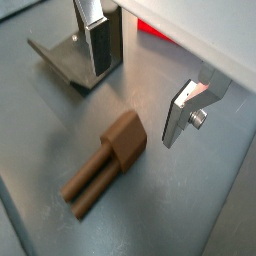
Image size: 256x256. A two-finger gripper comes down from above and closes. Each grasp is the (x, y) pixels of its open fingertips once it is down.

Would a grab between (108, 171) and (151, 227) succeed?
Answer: No

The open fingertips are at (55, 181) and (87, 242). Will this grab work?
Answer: No

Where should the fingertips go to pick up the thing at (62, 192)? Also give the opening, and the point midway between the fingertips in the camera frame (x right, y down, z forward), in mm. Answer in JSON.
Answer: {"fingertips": [[97, 141], [126, 180]], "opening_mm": 52, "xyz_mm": [-16, 28, 183]}

